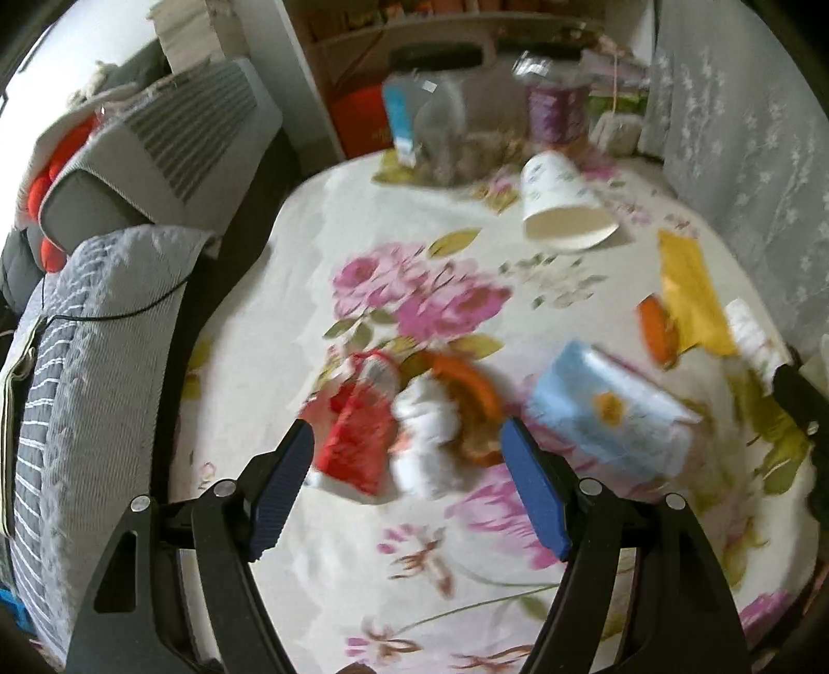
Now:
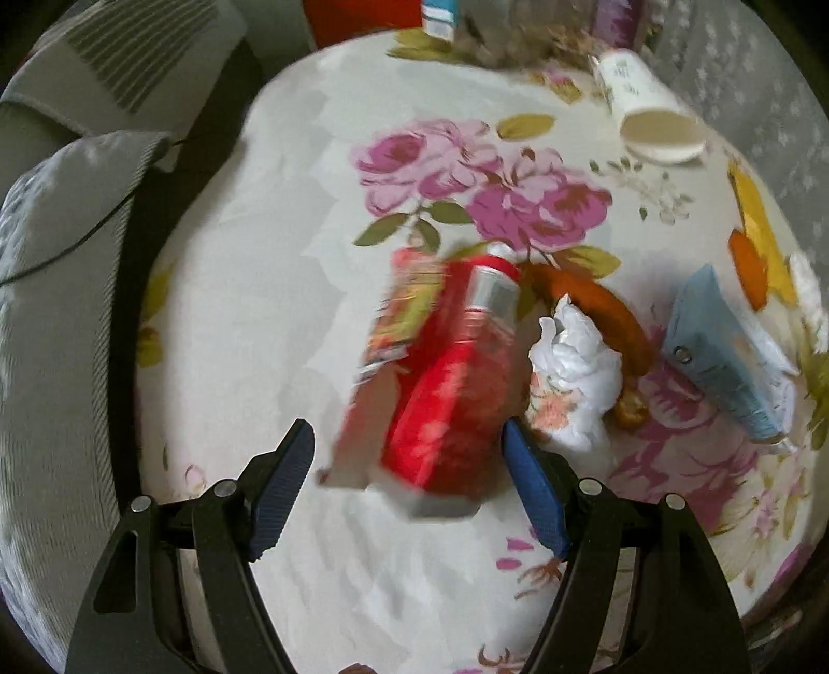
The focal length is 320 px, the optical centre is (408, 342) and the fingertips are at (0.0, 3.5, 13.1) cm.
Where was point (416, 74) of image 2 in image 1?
[386, 200]
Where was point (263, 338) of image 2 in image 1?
[263, 392]
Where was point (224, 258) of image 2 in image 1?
[245, 340]
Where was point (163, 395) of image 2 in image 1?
[197, 425]
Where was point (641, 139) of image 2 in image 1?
[549, 236]
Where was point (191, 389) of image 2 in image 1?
[215, 423]
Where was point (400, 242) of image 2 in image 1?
[348, 337]
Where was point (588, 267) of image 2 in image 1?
[471, 351]
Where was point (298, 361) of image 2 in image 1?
[281, 407]
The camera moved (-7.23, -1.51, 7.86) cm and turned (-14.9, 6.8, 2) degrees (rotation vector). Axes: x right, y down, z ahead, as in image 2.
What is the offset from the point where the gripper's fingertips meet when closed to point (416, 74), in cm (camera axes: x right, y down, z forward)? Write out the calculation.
Match in image 1: (386, 200)
Lens distortion: too large to triangulate
Estimated depth ~ 19.1 cm
Right of the camera ~ 0.7 cm
Down from the camera ~ -21.7 cm
From the fingertips = (right, down, depth) - fingertips = (0.7, -21.7, 19.1) - (0.0, 3.5, 13.1) = (0.7, -25.2, 6.0) cm
If I closed now, would that point be between the fingertips? no
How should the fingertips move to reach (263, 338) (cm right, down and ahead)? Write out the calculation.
Match in image 1: (263, 392)
Lens distortion: too large to triangulate
Estimated depth ~ 14.9 cm
Right of the camera ~ -7.3 cm
Down from the camera ~ -0.2 cm
From the fingertips = (right, down, depth) - fingertips = (-7.3, -0.2, 14.9) - (0.0, 3.5, 13.1) = (-7.3, -3.7, 1.8) cm
If I closed now, would that point be between the fingertips? no
